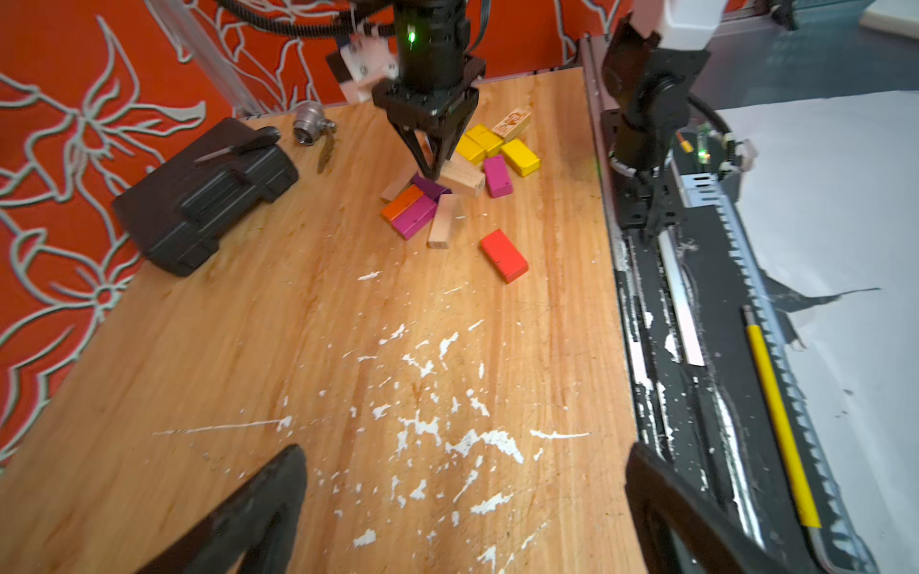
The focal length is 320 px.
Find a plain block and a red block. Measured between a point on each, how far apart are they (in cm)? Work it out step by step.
Plain block: at (496, 168), depth ≈ 44.6 cm
Red block: at (512, 266), depth ≈ 36.5 cm
Offset across the image ≈ 12.9 cm
Depth offset = 44.6 - 36.5 = 8.1 cm
Total distance = √(offset across the image² + depth offset²) = √(12.9² + 8.1²) = 15.2 cm
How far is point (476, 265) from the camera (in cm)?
39.2
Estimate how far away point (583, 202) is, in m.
0.406
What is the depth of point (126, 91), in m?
0.542
